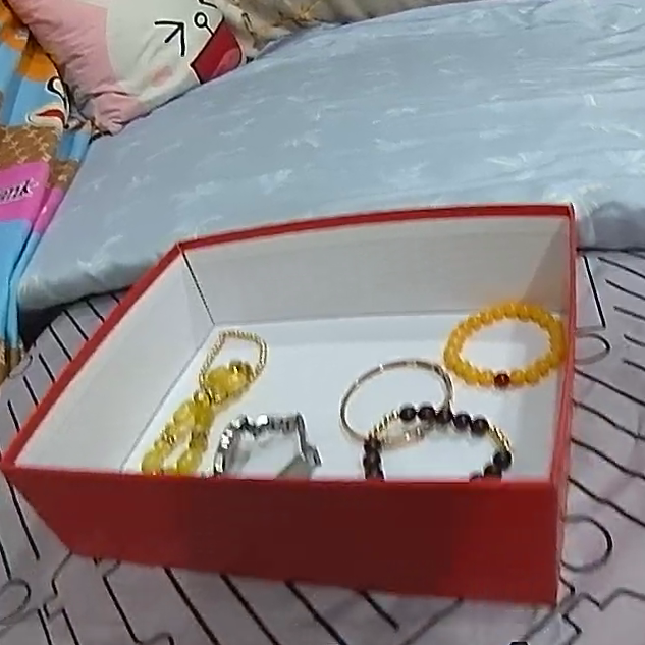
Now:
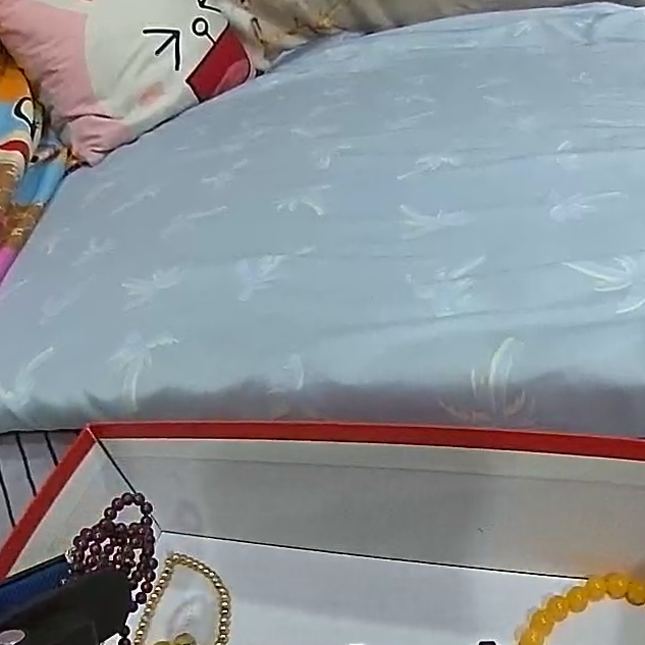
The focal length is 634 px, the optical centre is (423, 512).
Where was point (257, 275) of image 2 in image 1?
[275, 180]
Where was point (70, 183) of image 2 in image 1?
[97, 147]
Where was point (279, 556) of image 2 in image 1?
[298, 323]
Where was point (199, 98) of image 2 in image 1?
[200, 80]
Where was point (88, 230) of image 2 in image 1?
[128, 172]
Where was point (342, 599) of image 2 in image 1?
[341, 336]
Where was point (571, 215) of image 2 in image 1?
[492, 136]
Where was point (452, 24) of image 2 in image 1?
[416, 15]
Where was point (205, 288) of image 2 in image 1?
[238, 191]
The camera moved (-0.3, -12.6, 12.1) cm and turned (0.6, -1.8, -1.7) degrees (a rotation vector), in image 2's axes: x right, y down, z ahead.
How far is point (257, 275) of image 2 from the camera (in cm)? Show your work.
In image 1: (275, 180)
Lens distortion: too large to triangulate
Depth by eye: about 31.2 cm
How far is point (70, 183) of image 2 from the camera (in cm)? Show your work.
In image 1: (97, 147)
Lens distortion: too large to triangulate
Depth by eye: about 56.9 cm
